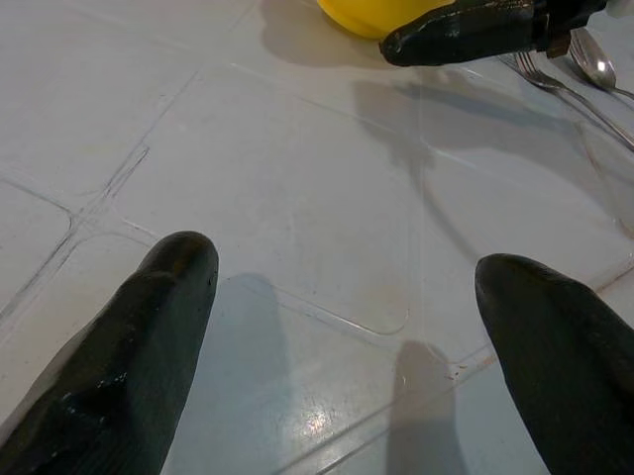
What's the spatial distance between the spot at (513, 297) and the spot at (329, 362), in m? Close to 0.051 meters.
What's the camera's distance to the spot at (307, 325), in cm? It's roughly 11.4 centimeters from the lens.
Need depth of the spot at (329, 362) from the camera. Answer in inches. I'd say 4.3 inches.
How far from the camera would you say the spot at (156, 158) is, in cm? Close to 14.0 centimeters.
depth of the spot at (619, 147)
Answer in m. About 0.215 meters from the camera.
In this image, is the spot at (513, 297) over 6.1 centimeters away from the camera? yes
